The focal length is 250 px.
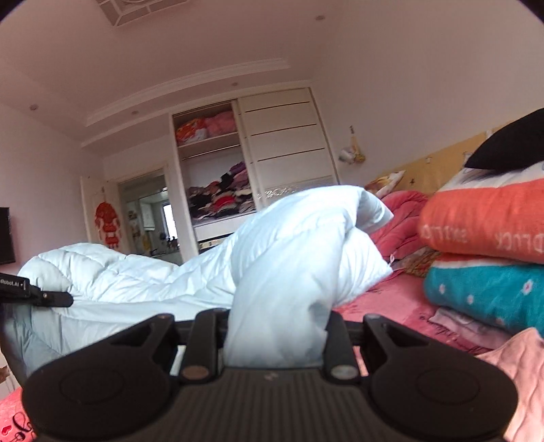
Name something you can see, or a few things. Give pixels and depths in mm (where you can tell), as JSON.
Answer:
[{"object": "pink cloth", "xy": [513, 371]}, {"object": "orange folded quilt", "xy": [483, 221], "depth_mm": 364}, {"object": "wardrobe", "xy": [218, 177], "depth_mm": 2865}, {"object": "coat", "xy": [143, 279]}]

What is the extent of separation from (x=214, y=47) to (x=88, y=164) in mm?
1993

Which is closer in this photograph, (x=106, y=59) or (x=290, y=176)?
(x=106, y=59)

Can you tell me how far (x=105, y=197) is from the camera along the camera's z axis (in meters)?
2.626

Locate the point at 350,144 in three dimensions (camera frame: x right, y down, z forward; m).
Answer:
(0.724, -0.849, 2.126)

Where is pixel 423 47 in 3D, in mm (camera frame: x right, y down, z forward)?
(813, -1015, 877)

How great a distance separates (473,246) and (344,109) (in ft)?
6.701

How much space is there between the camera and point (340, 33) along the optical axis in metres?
1.585

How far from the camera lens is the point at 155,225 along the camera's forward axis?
388.4cm

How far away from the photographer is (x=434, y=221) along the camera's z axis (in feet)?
1.654

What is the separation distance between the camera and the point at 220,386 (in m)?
0.053

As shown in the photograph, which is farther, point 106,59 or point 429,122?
point 106,59

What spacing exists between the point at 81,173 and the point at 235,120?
6.242ft

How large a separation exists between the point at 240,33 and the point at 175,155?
1.435 meters

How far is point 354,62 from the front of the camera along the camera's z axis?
5.258ft

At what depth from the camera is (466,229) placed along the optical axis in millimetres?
407

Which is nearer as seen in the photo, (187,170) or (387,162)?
(387,162)

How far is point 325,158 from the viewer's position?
8.500ft
